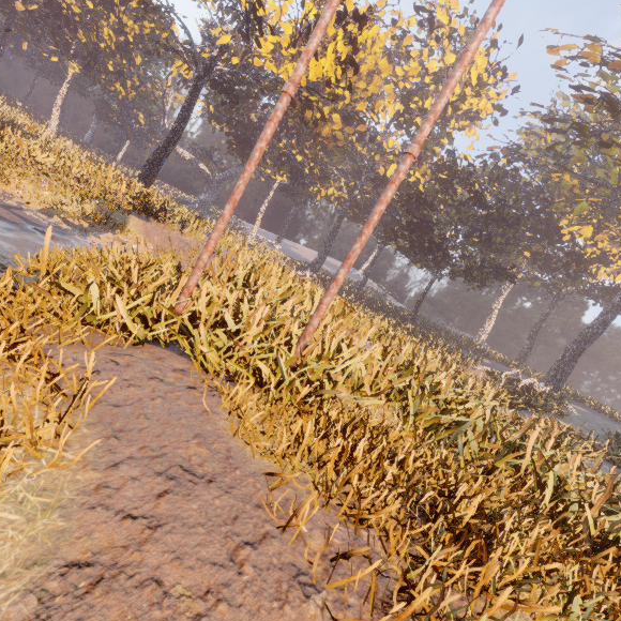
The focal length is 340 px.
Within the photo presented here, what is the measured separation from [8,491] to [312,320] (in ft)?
12.7

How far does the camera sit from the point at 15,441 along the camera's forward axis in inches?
107

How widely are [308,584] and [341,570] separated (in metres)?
0.34

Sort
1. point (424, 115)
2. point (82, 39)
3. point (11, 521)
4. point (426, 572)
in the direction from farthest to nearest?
point (82, 39) > point (424, 115) > point (426, 572) > point (11, 521)

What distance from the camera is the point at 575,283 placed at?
39.3 meters

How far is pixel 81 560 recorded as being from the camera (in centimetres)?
192

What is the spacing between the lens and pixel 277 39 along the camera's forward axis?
22745 millimetres

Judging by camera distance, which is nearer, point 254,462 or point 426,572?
point 426,572

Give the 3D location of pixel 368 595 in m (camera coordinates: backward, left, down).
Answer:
(-2.48, -0.42, 2.10)

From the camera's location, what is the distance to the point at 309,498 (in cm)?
261

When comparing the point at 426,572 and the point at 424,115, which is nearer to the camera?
the point at 426,572

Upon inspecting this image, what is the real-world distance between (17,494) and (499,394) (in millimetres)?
19182

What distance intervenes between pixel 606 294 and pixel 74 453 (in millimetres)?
52187

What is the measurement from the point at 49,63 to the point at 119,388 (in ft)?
277

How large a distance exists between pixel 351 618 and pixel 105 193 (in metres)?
18.2

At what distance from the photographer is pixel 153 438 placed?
10.3 feet

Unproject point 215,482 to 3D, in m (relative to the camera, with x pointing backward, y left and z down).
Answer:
(-2.85, 0.81, 1.46)

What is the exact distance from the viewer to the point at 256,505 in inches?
111

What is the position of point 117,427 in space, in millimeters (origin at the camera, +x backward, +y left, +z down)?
(-3153, 1832, 1113)

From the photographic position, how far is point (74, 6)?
37400 mm

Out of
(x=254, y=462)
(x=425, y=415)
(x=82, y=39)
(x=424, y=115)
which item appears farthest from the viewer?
(x=82, y=39)

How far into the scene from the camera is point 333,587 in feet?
7.74

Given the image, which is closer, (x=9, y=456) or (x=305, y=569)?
(x=9, y=456)
